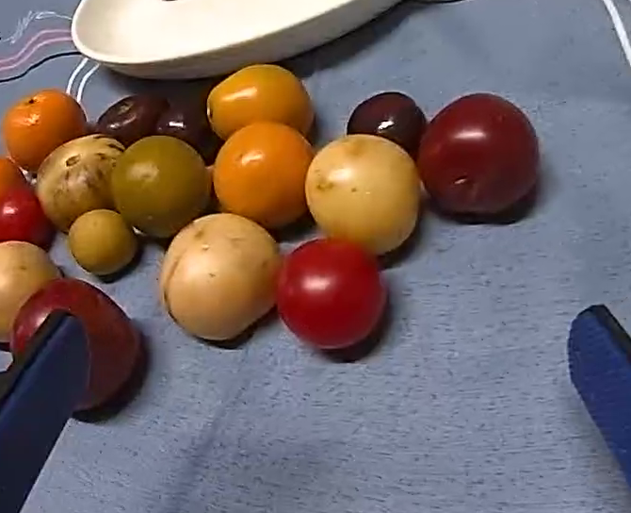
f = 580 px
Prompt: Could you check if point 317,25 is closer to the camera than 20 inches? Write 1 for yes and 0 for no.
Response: 1

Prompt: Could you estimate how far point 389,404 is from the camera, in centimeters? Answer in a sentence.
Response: Point 389,404 is at a depth of 15.5 centimeters.

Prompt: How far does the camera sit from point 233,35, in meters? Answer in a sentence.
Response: The estimated depth of point 233,35 from the camera is 0.307 meters.

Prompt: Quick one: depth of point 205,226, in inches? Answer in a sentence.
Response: Relative to the camera, point 205,226 sits at a depth of 7.0 inches.

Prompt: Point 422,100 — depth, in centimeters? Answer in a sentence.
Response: The depth of point 422,100 is 22.5 centimeters.

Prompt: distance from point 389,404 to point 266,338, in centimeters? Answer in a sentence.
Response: As the crow flies, point 389,404 to point 266,338 is 4.6 centimeters.

